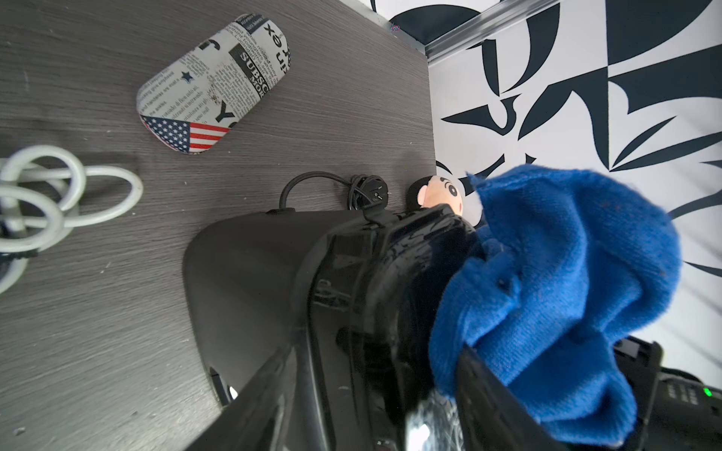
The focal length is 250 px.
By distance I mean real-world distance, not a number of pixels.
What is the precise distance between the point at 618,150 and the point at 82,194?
677mm

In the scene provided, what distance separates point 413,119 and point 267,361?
0.519 metres

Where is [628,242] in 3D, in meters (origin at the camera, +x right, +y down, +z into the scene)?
(0.085, 0.008, 0.082)

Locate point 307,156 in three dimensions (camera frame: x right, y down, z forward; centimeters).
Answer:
(-8.0, -7.5, 33.5)

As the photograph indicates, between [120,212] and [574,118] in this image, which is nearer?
[120,212]

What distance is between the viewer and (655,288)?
8.0cm

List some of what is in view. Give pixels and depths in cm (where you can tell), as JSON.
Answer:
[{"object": "newsprint case", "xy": [219, 82], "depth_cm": 22.6}, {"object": "black cord", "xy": [297, 183]}]

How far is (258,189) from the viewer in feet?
0.937

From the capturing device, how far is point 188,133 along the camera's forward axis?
0.703 feet

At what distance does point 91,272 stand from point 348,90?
0.352m

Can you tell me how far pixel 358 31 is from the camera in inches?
16.44

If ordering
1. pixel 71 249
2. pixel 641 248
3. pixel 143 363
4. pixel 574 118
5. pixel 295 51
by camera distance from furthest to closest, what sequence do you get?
pixel 574 118
pixel 295 51
pixel 143 363
pixel 71 249
pixel 641 248

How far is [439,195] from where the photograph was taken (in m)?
0.438

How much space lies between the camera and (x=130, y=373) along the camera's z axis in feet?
0.672

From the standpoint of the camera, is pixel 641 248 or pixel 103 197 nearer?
pixel 641 248

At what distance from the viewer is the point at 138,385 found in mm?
208

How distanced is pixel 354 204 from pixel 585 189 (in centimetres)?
29.6

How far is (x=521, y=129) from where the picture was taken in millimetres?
514
